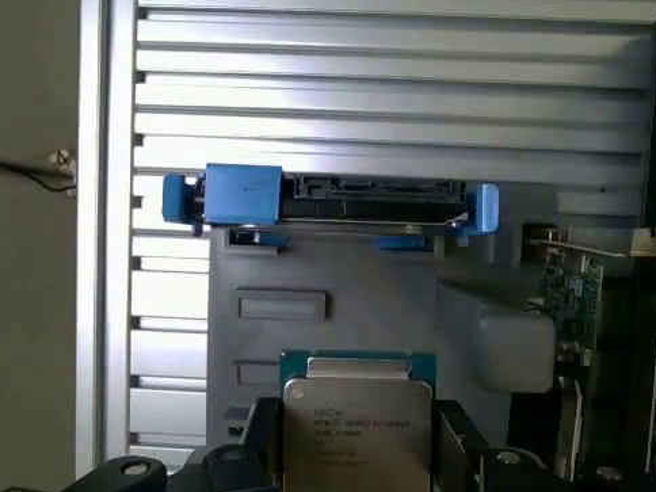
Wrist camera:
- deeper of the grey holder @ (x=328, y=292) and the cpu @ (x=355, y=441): grey holder
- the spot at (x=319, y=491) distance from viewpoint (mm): 135
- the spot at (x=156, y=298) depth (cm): 34
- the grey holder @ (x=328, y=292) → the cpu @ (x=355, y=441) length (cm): 20
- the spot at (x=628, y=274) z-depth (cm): 33
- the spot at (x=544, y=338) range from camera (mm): 195
